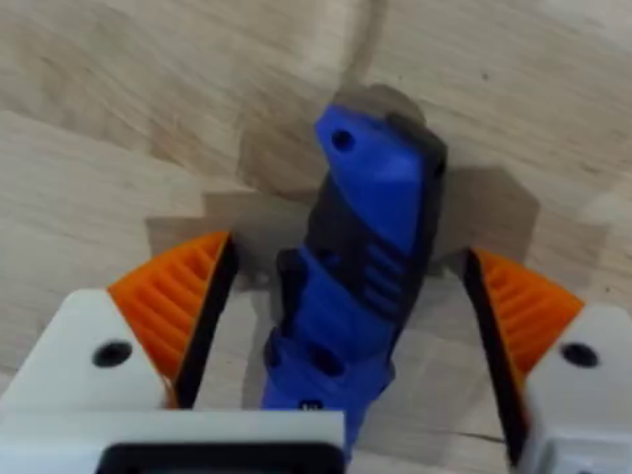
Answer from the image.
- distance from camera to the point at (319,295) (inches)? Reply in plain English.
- From where the picture was taken, the point at (319,295) is about 7.1 in away.
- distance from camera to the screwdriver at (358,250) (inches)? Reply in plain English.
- From where the picture was taken, the screwdriver at (358,250) is about 6.7 in away.
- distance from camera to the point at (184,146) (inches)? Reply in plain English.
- From where the picture was taken, the point at (184,146) is about 7.2 in away.
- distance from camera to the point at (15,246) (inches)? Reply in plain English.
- From where the picture was taken, the point at (15,246) is about 8.0 in away.
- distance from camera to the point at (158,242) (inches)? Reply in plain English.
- From where the picture was taken, the point at (158,242) is about 8.0 in away.
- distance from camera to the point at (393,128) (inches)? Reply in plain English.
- From where the picture was taken, the point at (393,128) is about 7.0 in away.
